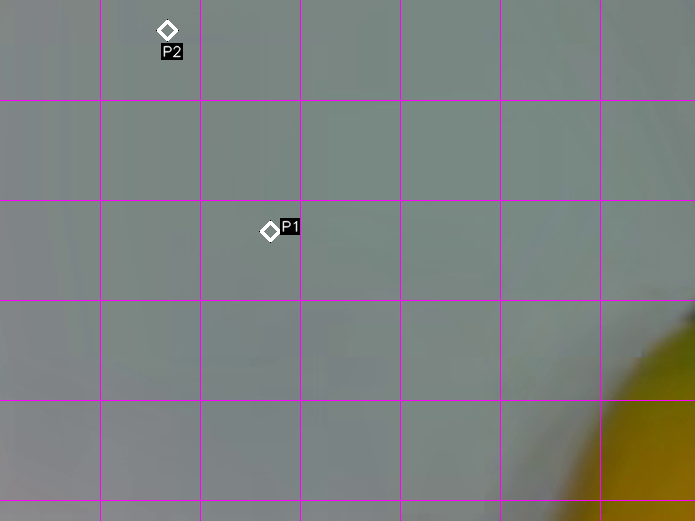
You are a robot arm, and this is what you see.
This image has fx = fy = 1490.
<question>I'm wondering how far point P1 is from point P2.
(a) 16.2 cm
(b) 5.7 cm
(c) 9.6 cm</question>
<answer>b</answer>
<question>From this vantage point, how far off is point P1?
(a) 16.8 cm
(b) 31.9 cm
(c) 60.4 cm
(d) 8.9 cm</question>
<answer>b</answer>
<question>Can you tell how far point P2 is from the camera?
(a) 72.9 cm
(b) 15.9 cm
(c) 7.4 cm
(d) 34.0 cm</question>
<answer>d</answer>
